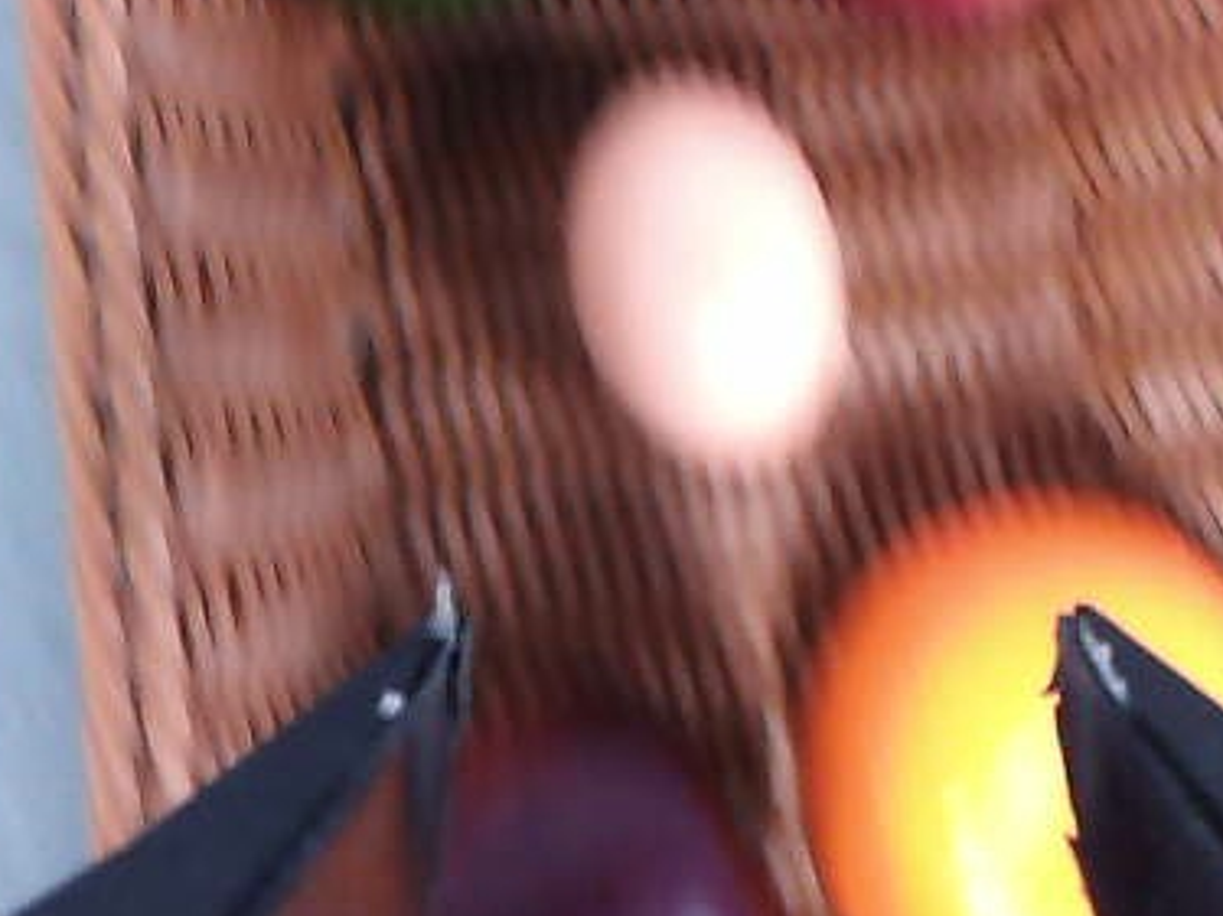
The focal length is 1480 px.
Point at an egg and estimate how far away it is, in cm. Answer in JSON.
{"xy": [702, 236], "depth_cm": 22.9}
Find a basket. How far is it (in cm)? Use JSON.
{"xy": [1130, 220], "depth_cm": 26.6}
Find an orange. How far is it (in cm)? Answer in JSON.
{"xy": [940, 816], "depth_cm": 20.4}
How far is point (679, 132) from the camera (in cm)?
23.3
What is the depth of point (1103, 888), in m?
0.112
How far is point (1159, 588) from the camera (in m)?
0.214
